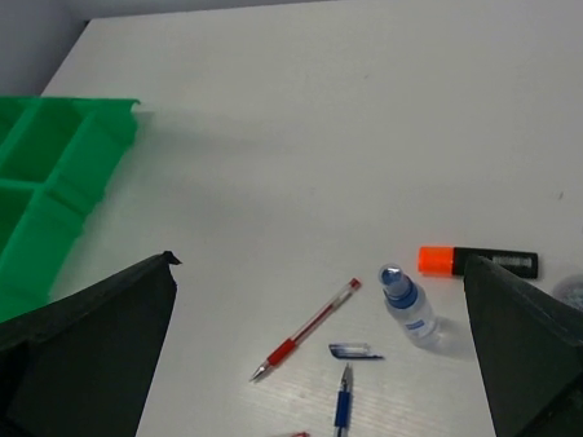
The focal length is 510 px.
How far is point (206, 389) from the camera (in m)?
0.485
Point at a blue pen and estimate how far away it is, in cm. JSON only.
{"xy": [344, 397], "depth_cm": 43.7}
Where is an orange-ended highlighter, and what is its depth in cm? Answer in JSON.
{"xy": [436, 259], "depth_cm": 46.4}
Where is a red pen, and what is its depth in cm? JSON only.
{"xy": [347, 291], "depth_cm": 49.1}
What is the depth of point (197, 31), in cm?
79.3
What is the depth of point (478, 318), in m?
0.135
